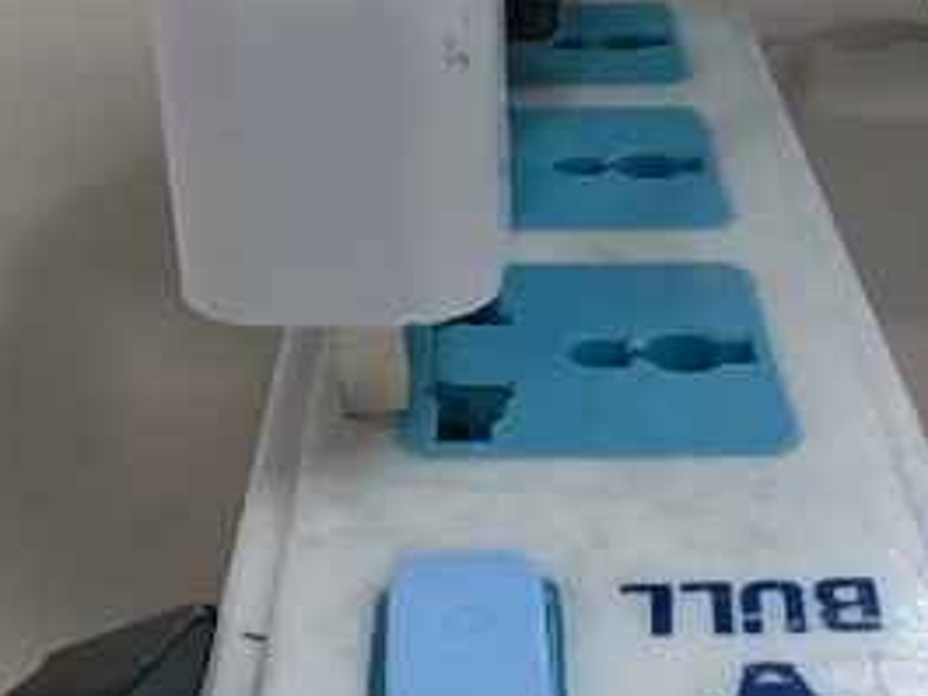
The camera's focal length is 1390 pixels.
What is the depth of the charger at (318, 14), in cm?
8.6
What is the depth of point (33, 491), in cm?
15.7
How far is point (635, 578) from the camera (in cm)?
10.1
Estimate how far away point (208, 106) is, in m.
0.083
